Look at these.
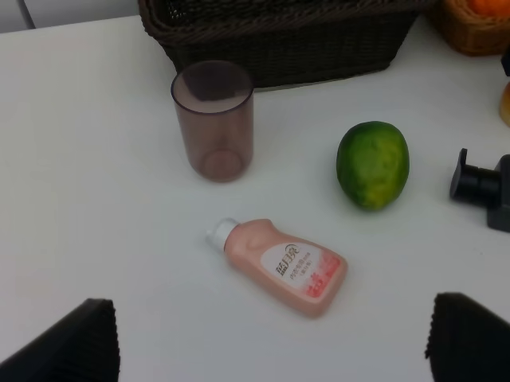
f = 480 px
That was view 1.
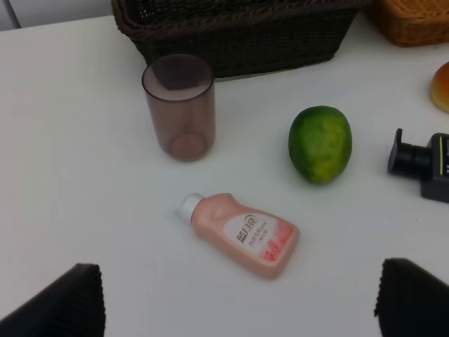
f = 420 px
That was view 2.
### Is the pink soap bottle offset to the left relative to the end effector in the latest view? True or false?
false

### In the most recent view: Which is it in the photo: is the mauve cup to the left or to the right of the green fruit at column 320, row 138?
left

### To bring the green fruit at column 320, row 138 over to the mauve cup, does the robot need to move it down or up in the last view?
up

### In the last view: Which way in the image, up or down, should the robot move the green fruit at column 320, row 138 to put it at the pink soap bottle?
down

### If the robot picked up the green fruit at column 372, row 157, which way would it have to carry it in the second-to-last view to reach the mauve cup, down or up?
up

